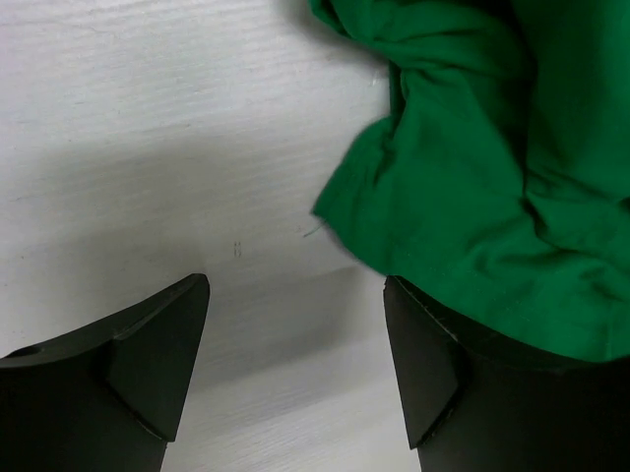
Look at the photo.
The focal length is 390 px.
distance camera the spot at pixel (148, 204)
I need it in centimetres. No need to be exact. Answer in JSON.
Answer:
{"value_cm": 13}
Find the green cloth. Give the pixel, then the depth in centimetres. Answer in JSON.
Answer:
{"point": [492, 177], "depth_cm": 16}
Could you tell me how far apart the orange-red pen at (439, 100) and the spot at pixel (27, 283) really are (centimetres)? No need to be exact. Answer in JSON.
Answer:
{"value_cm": null}
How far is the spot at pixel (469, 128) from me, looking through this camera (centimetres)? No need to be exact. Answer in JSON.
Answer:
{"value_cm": 15}
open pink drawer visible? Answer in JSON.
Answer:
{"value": false}
